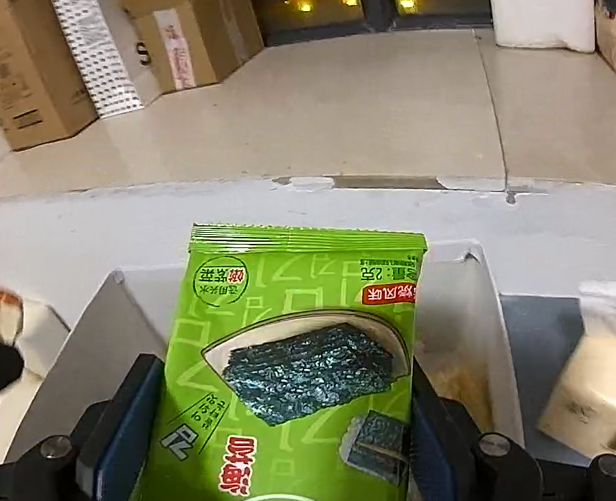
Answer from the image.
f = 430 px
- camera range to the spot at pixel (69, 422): 0.254 m
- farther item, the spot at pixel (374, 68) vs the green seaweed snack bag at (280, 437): the spot at pixel (374, 68)
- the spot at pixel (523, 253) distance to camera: 0.330 m
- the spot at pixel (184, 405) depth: 0.100 m
